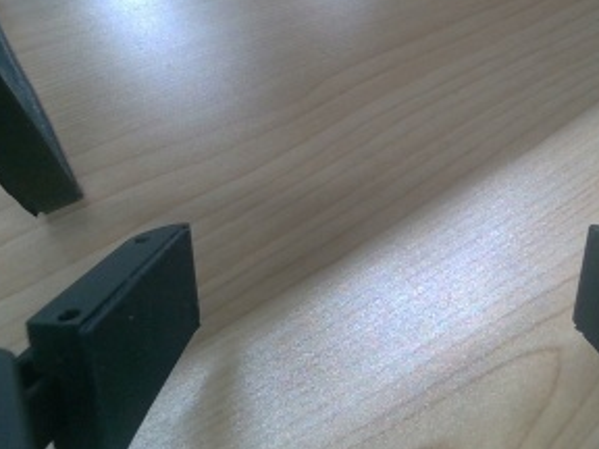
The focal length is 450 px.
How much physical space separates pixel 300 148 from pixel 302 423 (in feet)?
0.296

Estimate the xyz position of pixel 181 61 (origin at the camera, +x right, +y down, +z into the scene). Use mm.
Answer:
(-49, -69, 194)

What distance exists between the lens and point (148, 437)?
0.108 meters

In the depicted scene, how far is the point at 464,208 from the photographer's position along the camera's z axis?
0.458ft

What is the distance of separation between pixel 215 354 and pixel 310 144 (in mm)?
79

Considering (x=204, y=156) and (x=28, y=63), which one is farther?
(x=28, y=63)

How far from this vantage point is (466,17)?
20.5 cm

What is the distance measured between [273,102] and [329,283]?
8.1 cm

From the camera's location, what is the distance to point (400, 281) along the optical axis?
126mm

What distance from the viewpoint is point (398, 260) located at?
131 millimetres

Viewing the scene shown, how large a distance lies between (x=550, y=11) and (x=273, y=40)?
5.32 inches

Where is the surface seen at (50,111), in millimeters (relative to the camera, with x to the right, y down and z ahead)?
(-93, -43, 179)

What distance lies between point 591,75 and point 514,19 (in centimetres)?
4.9

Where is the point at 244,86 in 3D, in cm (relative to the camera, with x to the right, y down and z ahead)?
(-2.1, -5.5, 18.2)

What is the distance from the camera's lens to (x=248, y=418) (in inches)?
4.27

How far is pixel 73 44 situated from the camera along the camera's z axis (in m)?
0.205

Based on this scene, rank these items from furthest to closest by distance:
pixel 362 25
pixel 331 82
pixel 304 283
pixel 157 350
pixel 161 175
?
pixel 362 25, pixel 331 82, pixel 161 175, pixel 304 283, pixel 157 350

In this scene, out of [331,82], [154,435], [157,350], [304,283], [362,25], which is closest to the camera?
[157,350]

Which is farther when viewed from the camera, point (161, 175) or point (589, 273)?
point (161, 175)

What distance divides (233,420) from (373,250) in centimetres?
5.9

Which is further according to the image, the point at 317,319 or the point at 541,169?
the point at 541,169

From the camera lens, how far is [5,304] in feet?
0.430

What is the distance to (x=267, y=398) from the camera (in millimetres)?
111
